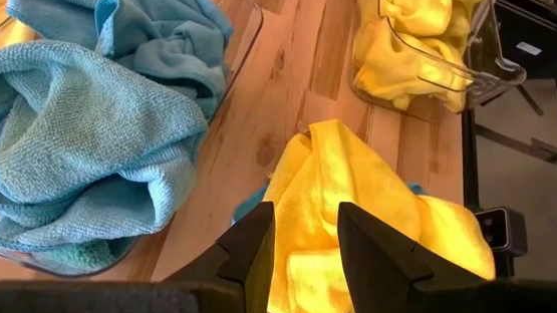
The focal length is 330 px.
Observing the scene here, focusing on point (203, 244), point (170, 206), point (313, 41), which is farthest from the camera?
point (313, 41)

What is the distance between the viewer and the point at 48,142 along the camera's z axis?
0.17 metres

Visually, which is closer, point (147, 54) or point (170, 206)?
point (170, 206)

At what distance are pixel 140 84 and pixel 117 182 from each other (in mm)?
66

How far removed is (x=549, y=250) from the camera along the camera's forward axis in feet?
4.85

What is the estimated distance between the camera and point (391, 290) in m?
0.07

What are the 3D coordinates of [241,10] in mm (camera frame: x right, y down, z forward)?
(-48, -188, 422)

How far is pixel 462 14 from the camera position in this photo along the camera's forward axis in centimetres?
38.7

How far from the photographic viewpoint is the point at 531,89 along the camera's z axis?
1914mm

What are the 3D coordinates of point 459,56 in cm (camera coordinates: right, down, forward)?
(20.4, -11.3, 36.5)

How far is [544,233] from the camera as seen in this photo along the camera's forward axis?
150.9 centimetres

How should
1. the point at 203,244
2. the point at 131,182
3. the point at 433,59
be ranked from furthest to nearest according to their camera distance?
the point at 433,59 > the point at 203,244 > the point at 131,182

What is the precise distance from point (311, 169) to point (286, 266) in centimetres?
9.6

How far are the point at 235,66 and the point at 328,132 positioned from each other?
138 millimetres

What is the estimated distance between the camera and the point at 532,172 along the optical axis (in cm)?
164.5

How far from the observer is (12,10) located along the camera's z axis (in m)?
0.22

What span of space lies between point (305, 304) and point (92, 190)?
7.17 inches

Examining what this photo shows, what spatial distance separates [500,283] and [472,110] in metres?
0.50

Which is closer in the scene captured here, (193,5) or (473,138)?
(193,5)

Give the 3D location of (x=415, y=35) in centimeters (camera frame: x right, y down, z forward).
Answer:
(15.6, -13.7, 36.8)

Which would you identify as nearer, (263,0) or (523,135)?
(263,0)

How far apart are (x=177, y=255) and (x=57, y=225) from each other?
0.12 metres

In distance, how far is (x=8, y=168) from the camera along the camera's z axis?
6.70 inches
